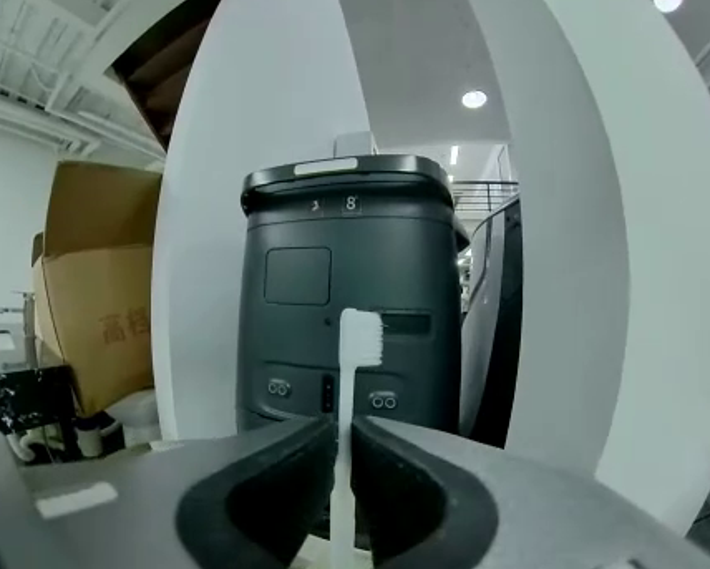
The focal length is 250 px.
Looking at this photo, what's the depth of the dark bin at pixel 347,292 in centimeters?

49.1

I'd like to know how much farther the point at 181,259 is than the point at 364,380 from where the camera is. Use centimeters.

10.2

Looking at this photo, what's the depth of the point at 236,405 in centimeters?

56.8

Checking: how far is the point at 156,417 from my camera right now in centimeters?

69.9

Compute the depth of the point at 402,302 in camera coordinates. Use centimeters.

47.7

Where along the depth axis is the point at 188,264, counting from the camera in centimeters?

59.4

